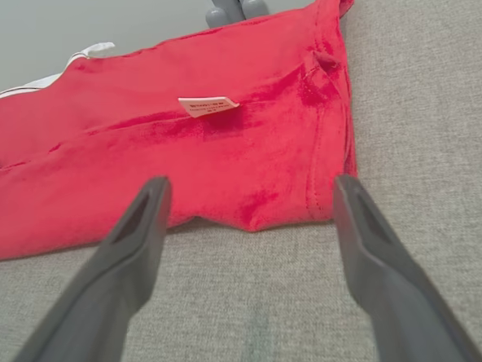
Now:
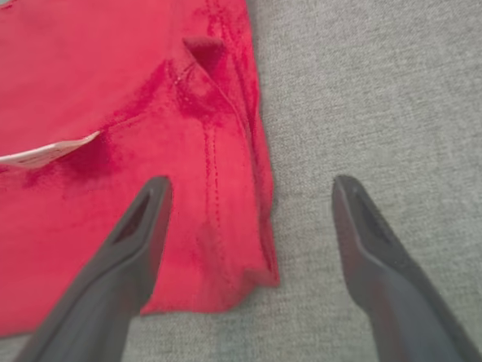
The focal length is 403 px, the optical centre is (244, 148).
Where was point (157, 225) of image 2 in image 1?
on the gripper
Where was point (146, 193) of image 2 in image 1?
on the gripper
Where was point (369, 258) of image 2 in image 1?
on the gripper
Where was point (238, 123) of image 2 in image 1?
moved
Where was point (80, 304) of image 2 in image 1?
on the gripper
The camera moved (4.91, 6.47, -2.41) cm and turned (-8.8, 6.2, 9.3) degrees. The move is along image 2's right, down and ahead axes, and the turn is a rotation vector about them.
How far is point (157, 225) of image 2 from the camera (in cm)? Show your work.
In image 1: it moves with the camera, so can't triangulate
Depth ≈ 9.1 cm
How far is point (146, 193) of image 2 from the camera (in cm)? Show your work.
In image 1: it moves with the camera, so can't triangulate
Depth ≈ 9.6 cm
